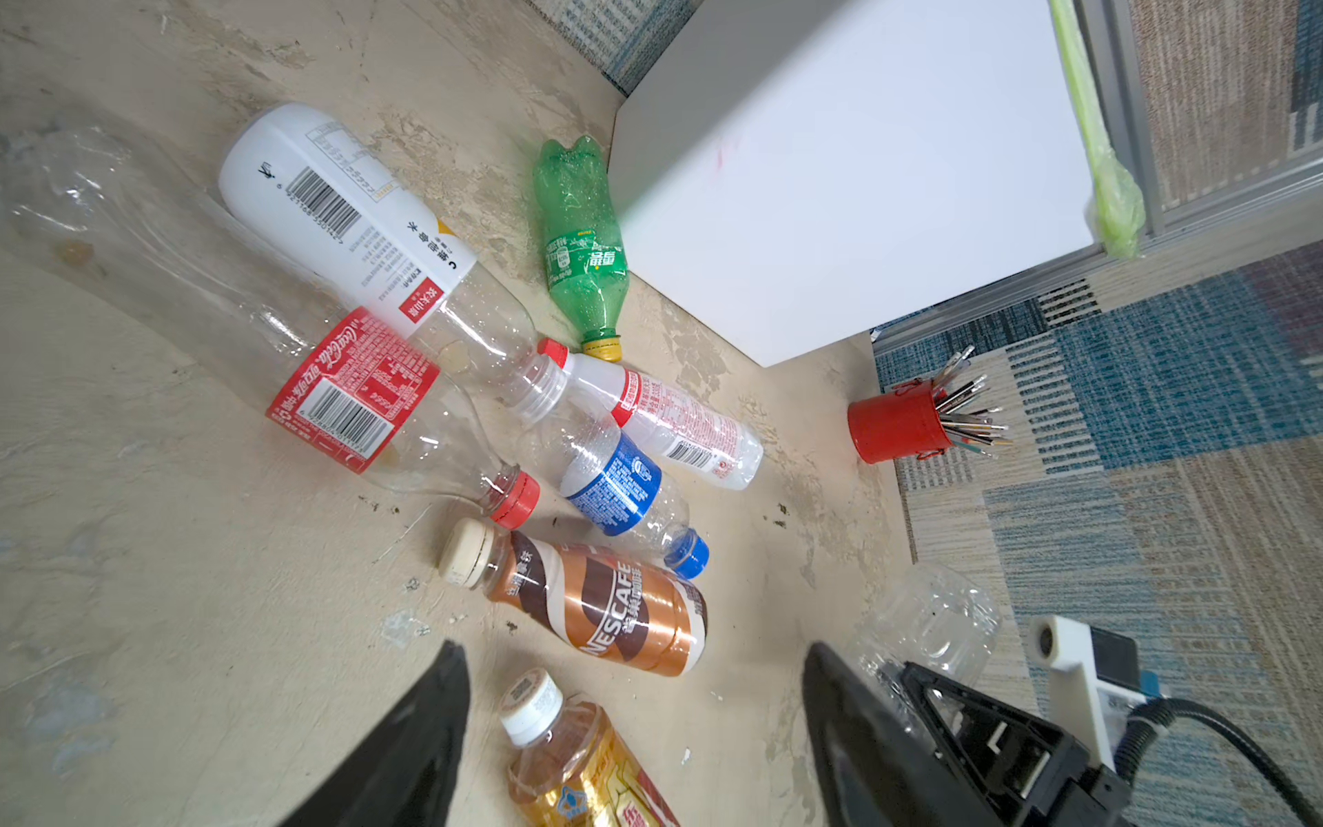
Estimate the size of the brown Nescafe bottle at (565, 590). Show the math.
Actual size ≈ 16.1 cm
Edges: (445, 549), (705, 639)
Size in the image = √((705 - 445)² + (639 - 549)²) = 275 px
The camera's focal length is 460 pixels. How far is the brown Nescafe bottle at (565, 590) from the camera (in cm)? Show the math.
Depth = focal length × actual size / size in the image = 460 × 16.1 / 275 = 26.9 cm
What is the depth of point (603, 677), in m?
0.305
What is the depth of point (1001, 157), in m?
0.305
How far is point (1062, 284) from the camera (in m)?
0.729
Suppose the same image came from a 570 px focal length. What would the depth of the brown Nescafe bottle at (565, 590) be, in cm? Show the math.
Depth = focal length × actual size / size in the image = 570 × 16.1 / 275 = 33.4 cm
